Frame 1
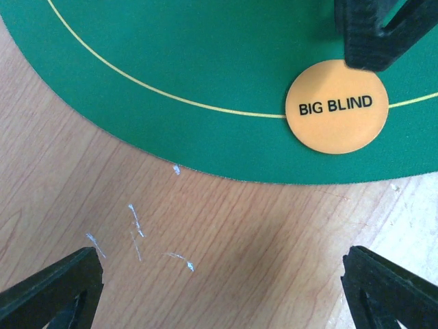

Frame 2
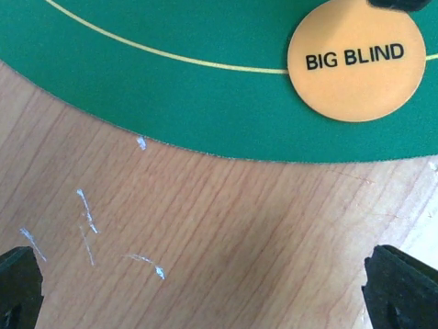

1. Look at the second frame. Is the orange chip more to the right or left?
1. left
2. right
2
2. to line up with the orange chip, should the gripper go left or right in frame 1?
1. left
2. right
2
